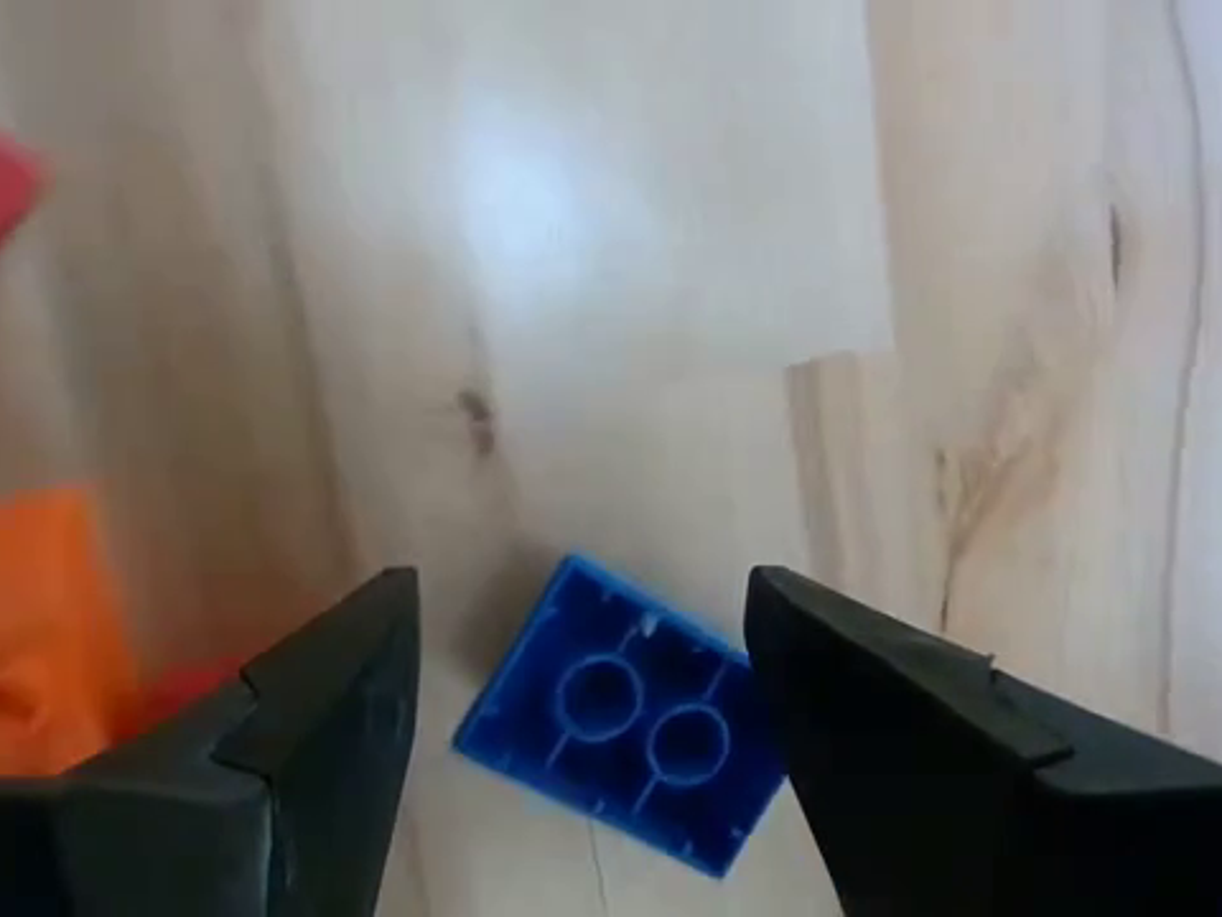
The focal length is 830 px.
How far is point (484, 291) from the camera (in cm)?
12.7
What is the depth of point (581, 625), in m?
0.120
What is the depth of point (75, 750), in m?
0.104
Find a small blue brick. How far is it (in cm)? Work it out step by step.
Location: (619, 722)
Endpoints: (512, 648), (768, 801)
Apparent size = sqrt((768 - 512)^2 + (801 - 648)^2) = 298 px
True size ≈ 4.3 cm
Distance = focal length * true size / apparent size = 830 * 4.3 / 298 = 12.0 cm
